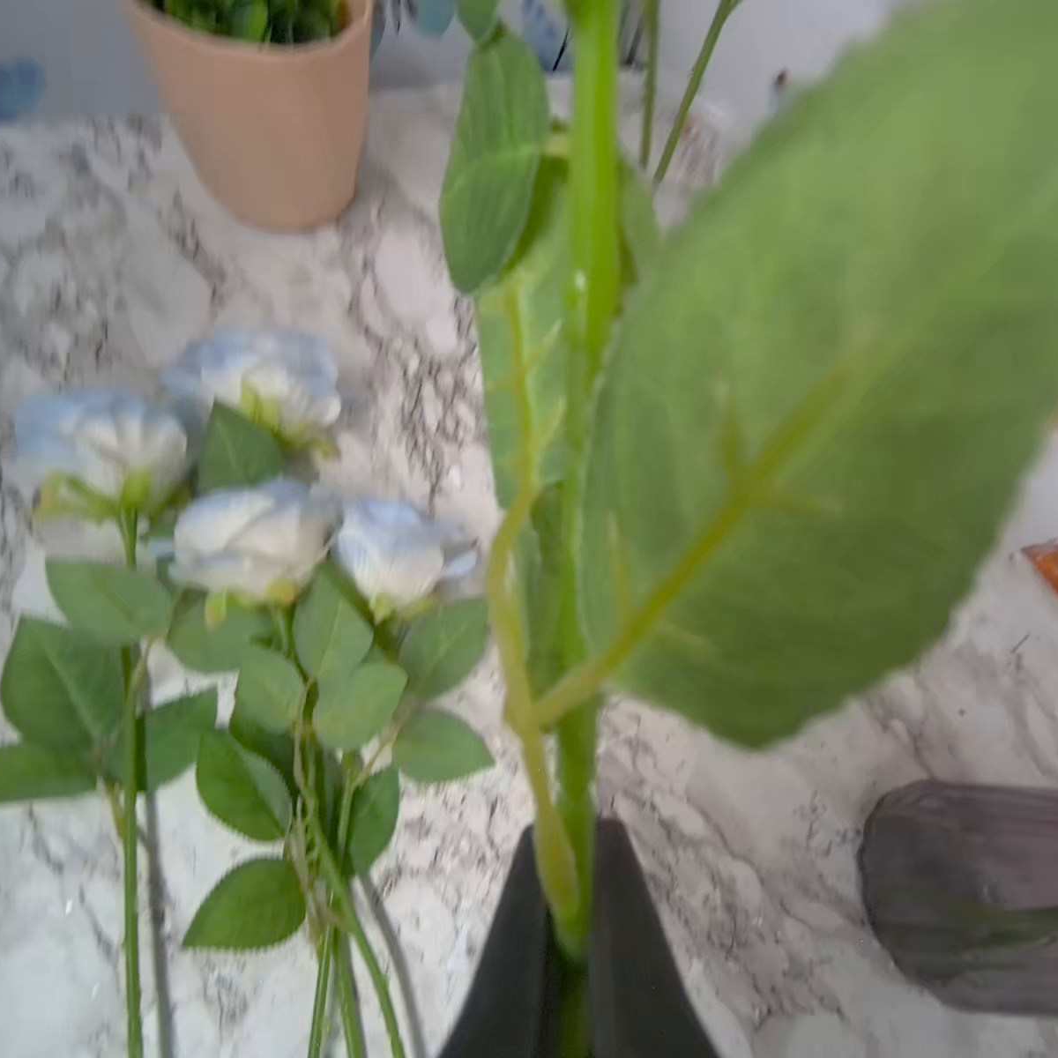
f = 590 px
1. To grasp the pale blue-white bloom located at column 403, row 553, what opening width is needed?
Around 4.6 centimetres.
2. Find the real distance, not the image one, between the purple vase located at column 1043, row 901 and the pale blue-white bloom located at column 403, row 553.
Around 31.3 centimetres.
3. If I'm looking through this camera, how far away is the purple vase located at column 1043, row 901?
Around 25.1 centimetres.
